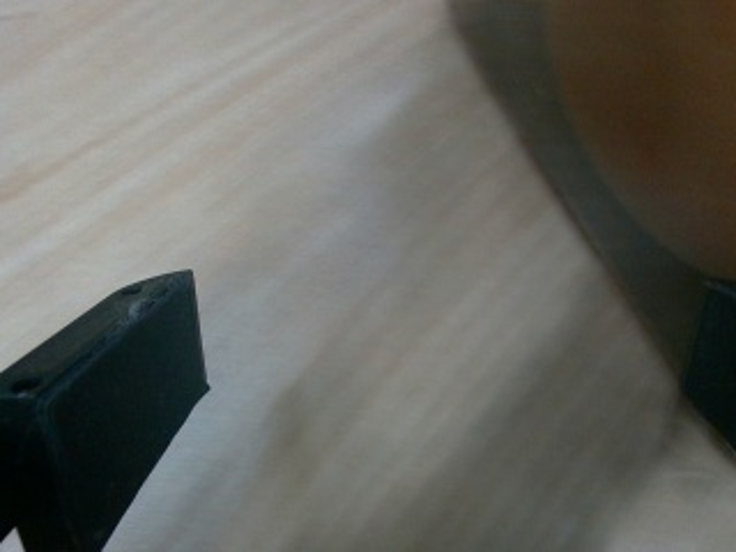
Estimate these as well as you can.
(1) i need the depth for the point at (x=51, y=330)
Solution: Somewhere near 5.2in.
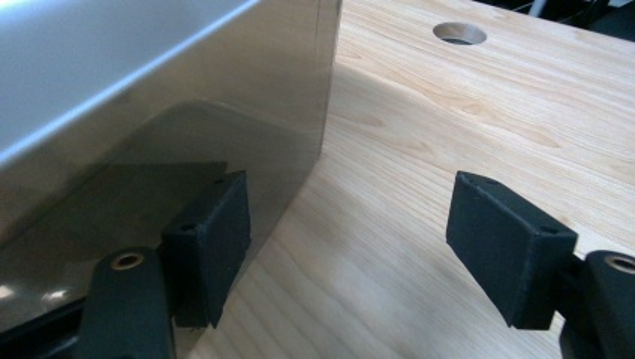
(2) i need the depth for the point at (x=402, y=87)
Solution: Somewhere near 9.9in.
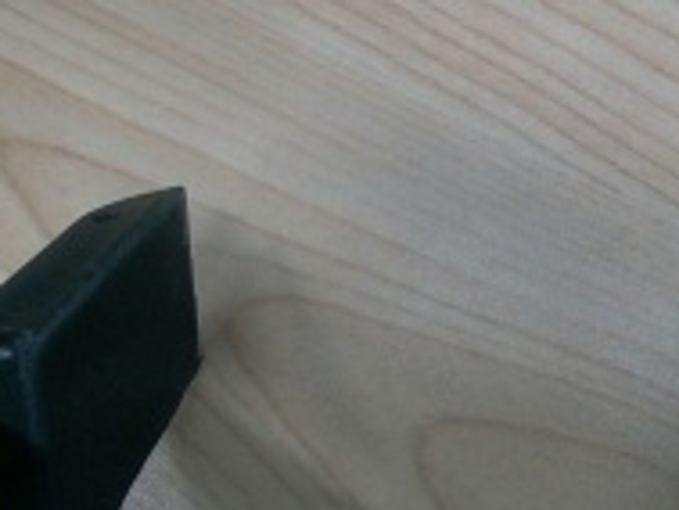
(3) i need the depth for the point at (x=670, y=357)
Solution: Somewhere near 3.9in.
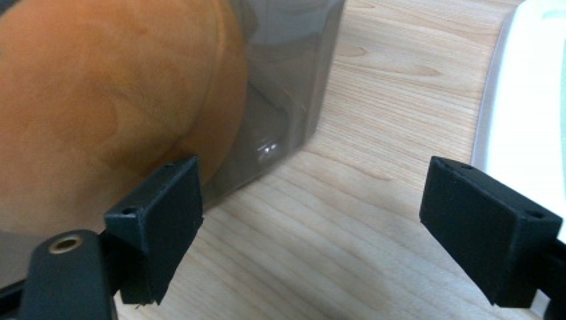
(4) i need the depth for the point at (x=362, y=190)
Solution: Somewhere near 5.6in.
